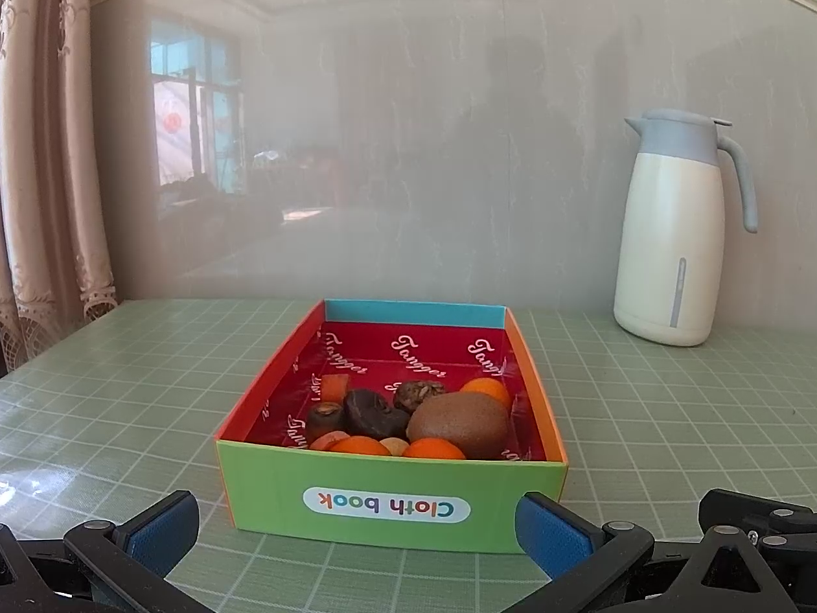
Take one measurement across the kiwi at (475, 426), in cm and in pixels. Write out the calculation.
Physical size ≈ 5.6 cm
Endpoints: (417, 409), (507, 436)
Size in the image = √((507 - 417)² + (436 - 409)²) = 94 px
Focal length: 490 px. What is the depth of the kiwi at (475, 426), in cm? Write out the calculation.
Depth = focal length × physical size / size in the image = 490 × 5.6 / 94 = 29.2 cm
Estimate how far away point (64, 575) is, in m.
0.078
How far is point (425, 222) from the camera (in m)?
0.599
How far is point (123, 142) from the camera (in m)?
0.629
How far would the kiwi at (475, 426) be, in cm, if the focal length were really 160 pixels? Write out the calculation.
Depth = focal length × physical size / size in the image = 160 × 5.6 / 94 = 9.5 cm
